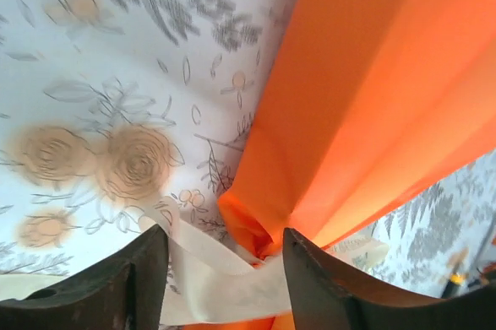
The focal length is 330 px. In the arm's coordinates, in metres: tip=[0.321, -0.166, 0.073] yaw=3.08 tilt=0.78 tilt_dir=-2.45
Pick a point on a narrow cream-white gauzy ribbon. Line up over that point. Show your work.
Narrow cream-white gauzy ribbon: at (220, 289)
Spot straight below the gripper: (165, 192)
Offset right in the picture: about -0.002 m
Offset up in the picture: about -0.031 m
Picture right, in the arm's axes = (cos(yaw), sin(yaw)) = (cos(3.08), sin(3.08)) = (-0.998, 0.062)
Picture up, in the arm's axes = (-sin(yaw), cos(yaw)) = (-0.062, -0.998)
Move = offset right * picture right + offset up * picture up = -0.002 * (-0.998, 0.062) + (-0.031) * (-0.062, -0.998) = (0.004, 0.031) m
New position = tip + move = (0.321, -0.166) + (0.004, 0.031) = (0.325, -0.135) m
Distance to move = sqrt(0.004^2 + 0.031^2) = 0.031 m
Lined up before the move (within 0.02 m)? 0.031 >= 0.02, so no
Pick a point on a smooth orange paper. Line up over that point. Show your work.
Smooth orange paper: at (378, 104)
Spot straight below the gripper: (165, 192)
Offset right in the picture: about 0.073 m
Offset up in the picture: about 0.054 m
Picture right, in the arm's axes = (cos(yaw), sin(yaw)) = (cos(3.08), sin(3.08)) = (-0.998, 0.062)
Picture up, in the arm's axes = (-sin(yaw), cos(yaw)) = (-0.062, -0.998)
Move = offset right * picture right + offset up * picture up = 0.073 * (-0.998, 0.062) + 0.054 * (-0.062, -0.998) = (-0.076, -0.049) m
New position = tip + move = (0.321, -0.166) + (-0.076, -0.049) = (0.245, -0.215) m
Distance to move = sqrt((-0.076)^2 + (-0.049)^2) = 0.090 m
Lined up before the move (within 0.02 m)? 0.090 >= 0.02, so no
